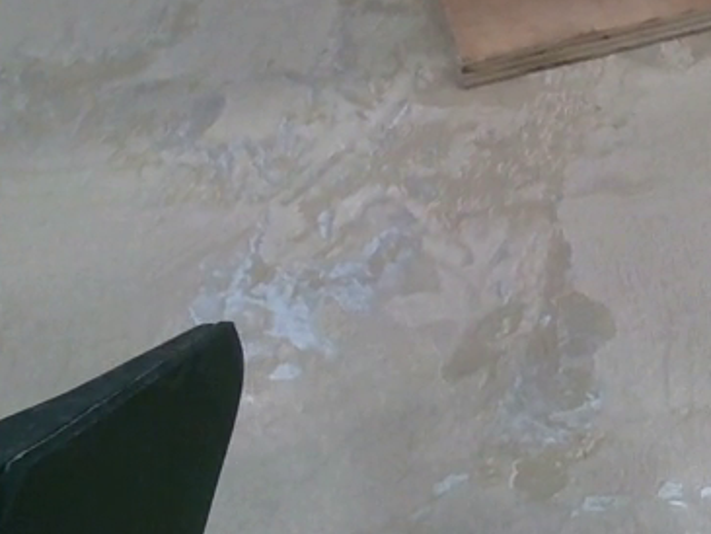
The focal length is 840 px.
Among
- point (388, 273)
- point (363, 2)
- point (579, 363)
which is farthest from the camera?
point (363, 2)

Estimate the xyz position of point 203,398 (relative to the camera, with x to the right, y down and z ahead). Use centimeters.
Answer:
(-2.3, 2.0, 14.0)

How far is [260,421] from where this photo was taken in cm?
23.7

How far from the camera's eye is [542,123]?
10.21 inches

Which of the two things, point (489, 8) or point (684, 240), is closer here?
point (684, 240)

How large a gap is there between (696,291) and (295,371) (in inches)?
4.53

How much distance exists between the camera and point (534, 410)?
22.3 centimetres

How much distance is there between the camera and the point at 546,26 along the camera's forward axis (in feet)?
0.857

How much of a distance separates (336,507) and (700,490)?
94 millimetres

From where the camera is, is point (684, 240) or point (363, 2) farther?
point (363, 2)

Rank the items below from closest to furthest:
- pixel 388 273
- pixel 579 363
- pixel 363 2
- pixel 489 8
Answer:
pixel 579 363, pixel 388 273, pixel 489 8, pixel 363 2

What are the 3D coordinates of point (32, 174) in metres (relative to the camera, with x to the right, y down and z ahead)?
(-0.099, -0.030, 0.286)

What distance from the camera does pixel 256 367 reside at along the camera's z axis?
24.4 centimetres

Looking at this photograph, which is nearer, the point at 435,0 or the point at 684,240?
the point at 684,240

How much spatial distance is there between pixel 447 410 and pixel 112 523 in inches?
5.03

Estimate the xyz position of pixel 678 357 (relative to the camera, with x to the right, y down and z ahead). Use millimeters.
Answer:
(89, 25, 220)

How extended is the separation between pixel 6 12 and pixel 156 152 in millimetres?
88

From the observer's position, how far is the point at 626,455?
8.40 inches

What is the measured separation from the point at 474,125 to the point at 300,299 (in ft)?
0.250

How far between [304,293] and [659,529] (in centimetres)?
11.7

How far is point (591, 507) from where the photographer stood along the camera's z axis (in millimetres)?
210

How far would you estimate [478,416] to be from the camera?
225mm

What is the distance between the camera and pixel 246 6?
11.84 inches
